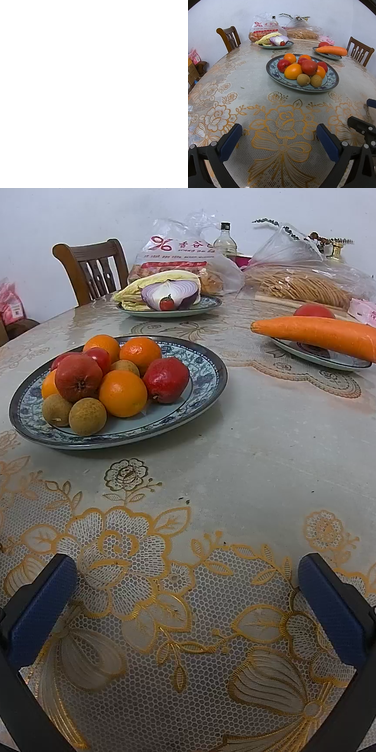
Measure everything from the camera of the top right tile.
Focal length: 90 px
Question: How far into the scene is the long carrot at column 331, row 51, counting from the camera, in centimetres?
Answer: ~30.1 cm

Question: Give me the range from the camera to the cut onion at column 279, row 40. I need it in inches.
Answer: ~13.3 in

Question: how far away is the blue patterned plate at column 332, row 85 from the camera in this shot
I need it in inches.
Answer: ~6.3 in

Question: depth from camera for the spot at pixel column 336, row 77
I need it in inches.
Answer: ~7.1 in

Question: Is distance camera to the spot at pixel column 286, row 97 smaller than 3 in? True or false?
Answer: false

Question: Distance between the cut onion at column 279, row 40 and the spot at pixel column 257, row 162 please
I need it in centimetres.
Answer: ~40.7 cm

